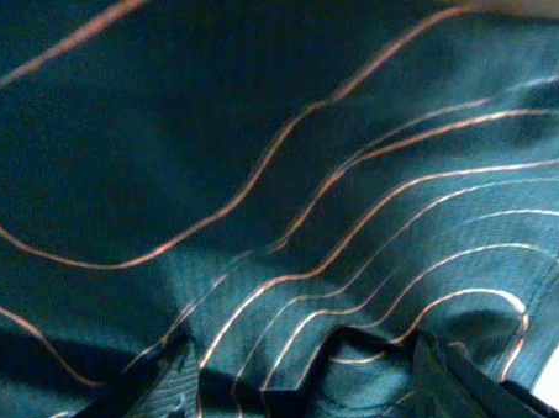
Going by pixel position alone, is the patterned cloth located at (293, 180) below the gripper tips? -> no
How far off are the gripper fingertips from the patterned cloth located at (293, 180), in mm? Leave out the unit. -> 48
